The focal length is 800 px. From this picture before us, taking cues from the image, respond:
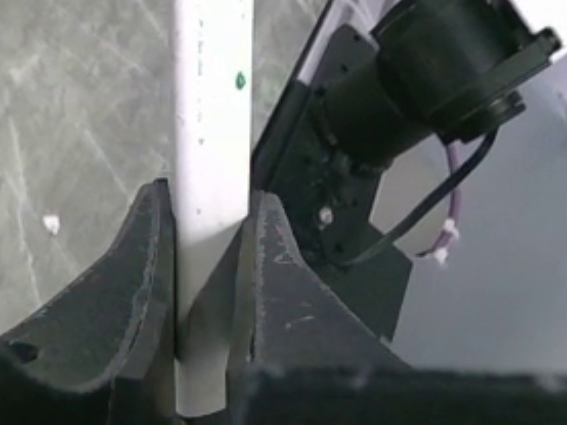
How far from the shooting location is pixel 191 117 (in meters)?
0.116

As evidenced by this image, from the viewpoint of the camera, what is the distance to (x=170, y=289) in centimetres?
9.7

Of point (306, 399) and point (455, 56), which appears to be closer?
point (306, 399)

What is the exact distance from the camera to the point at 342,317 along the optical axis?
8.9 centimetres

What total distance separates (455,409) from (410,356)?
0.463 m

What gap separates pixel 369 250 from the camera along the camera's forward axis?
48.7cm

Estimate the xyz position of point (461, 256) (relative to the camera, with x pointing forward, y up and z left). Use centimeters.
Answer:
(56.2, -2.9, -12.2)

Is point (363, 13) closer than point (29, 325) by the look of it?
No

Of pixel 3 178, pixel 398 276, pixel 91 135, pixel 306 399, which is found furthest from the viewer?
pixel 398 276

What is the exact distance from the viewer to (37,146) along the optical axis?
15.01 inches

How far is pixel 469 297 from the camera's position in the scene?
54.8 cm

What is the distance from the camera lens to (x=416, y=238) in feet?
1.759

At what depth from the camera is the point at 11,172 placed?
36.7cm

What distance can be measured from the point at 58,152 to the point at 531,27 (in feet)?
0.819

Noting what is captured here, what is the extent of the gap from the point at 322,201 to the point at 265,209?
13.92 inches

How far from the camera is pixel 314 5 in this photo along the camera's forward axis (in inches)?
23.07

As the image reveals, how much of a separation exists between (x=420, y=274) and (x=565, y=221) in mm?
220

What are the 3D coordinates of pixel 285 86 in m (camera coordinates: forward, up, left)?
(0.524, 0.083, -0.001)

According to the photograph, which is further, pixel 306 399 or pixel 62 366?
pixel 62 366

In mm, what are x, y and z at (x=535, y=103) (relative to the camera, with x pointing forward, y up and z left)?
(747, 103, -234)

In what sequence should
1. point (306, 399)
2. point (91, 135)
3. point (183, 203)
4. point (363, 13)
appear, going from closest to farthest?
point (306, 399), point (183, 203), point (91, 135), point (363, 13)

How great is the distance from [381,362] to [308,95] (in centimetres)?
45.4

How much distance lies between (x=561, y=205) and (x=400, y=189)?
0.692 ft
